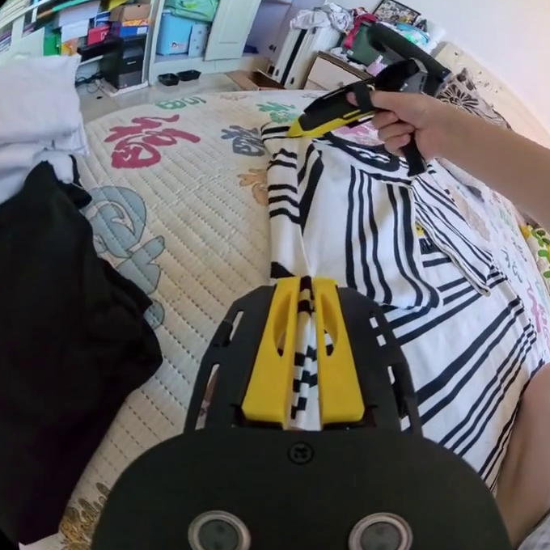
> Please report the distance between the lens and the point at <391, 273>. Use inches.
Roughly 7.9 inches.
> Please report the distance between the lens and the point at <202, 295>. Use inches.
Roughly 6.1 inches.
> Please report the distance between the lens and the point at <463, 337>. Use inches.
Roughly 7.6 inches.
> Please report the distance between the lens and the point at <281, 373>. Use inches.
Roughly 2.9 inches.
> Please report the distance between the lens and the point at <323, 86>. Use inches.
Roughly 42.0 inches.
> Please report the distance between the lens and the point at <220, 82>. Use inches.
Roughly 51.2 inches.
